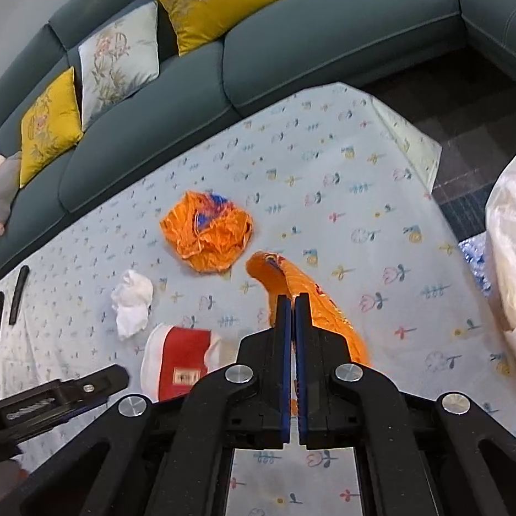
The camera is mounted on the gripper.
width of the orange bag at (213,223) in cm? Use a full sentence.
A gripper closing on the orange bag at (213,223) needs an opening of about 8.6 cm.
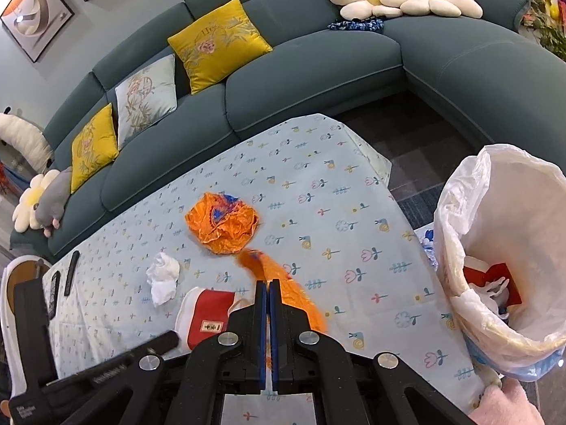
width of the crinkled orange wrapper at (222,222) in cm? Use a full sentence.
A gripper closing on the crinkled orange wrapper at (222,222) needs an opening of about 8.7 cm.
